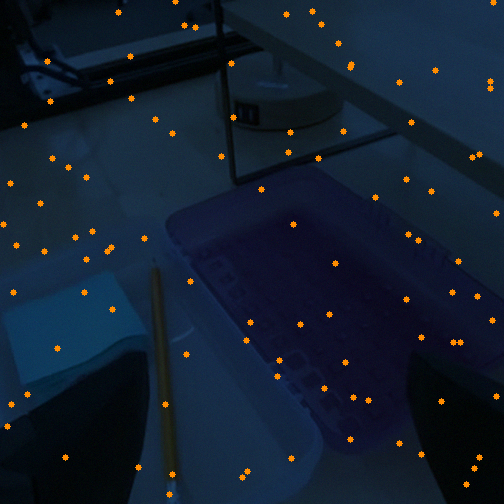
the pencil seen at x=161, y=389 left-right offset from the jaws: left: 5 centimeters
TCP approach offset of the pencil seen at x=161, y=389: 15 centimeters
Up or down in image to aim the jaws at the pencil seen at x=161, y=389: down
